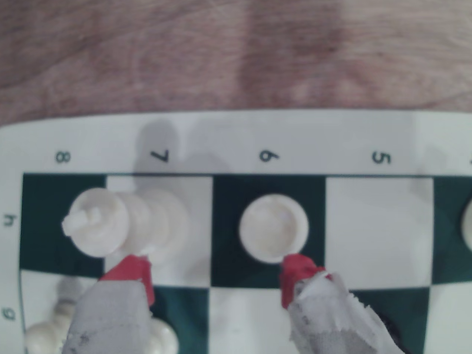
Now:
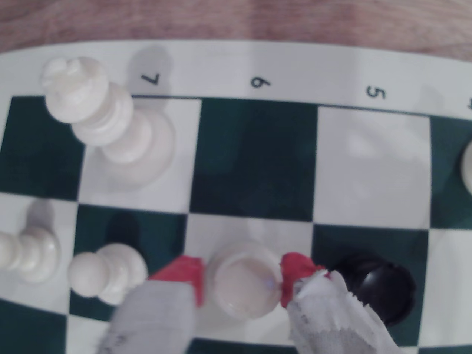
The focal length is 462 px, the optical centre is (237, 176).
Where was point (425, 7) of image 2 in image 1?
[430, 56]
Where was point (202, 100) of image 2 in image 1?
[213, 177]
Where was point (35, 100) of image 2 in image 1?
[49, 177]
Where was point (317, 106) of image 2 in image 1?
[325, 177]
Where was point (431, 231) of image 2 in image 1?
[432, 287]
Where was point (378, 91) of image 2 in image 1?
[383, 156]
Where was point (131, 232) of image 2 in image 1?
[159, 307]
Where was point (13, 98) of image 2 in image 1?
[25, 174]
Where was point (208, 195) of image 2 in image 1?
[227, 270]
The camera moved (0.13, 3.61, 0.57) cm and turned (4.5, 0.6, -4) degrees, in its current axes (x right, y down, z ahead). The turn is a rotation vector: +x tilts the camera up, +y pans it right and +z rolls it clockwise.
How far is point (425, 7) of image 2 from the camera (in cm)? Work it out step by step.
In image 1: (430, 56)
Lens distortion: too large to triangulate
Depth ≈ 14.8 cm
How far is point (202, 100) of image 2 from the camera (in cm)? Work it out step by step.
In image 1: (213, 177)
Lens distortion: small
Corrected for the turn = (213, 177) rotated by (-4.5, -0.6, 4) degrees = (207, 211)
Shift in y = 211 − 100 = 111 px
Pixels from centre = 211 − 176 = 35 px
Depth = (focal length × move down − pixels from centre × move ahead) / shift = (462 × 3.61 − 35 × 0.57) / 111 = (1667.82 − 19.95) / 111 = 1647.87 / 111 = 14.8 cm
